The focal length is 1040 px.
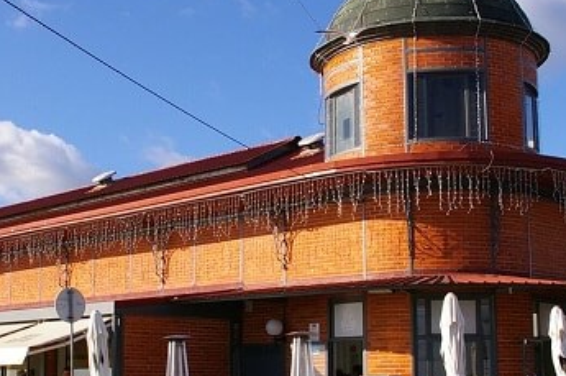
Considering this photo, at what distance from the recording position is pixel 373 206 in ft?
60.8

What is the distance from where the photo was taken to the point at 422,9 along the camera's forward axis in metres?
20.3

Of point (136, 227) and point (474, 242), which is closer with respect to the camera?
point (474, 242)

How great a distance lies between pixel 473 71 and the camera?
2016 centimetres

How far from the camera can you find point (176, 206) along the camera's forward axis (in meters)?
21.9

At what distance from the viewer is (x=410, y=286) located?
1718 centimetres

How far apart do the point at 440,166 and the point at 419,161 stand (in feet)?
1.22

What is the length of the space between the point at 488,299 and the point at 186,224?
704cm

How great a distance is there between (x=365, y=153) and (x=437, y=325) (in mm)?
4018

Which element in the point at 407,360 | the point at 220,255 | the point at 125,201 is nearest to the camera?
the point at 407,360

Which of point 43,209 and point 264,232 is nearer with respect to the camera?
point 264,232

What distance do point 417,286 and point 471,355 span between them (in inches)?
66.5

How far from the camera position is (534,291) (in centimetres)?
1824

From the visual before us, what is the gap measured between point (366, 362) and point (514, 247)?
3.28m

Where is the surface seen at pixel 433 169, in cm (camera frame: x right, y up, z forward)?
(259, 31, 1800)

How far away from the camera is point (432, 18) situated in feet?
66.0

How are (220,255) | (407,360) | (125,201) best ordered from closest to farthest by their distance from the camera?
(407,360) < (220,255) < (125,201)

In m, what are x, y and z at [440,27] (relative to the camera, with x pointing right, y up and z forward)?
(3.02, 3.08, 20.17)

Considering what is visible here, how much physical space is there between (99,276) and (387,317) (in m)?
8.82

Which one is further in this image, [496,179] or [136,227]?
[136,227]

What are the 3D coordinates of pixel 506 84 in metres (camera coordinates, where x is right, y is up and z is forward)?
(4.33, 2.01, 20.43)

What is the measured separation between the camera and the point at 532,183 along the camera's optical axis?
1862 cm

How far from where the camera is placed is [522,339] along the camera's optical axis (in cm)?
1802
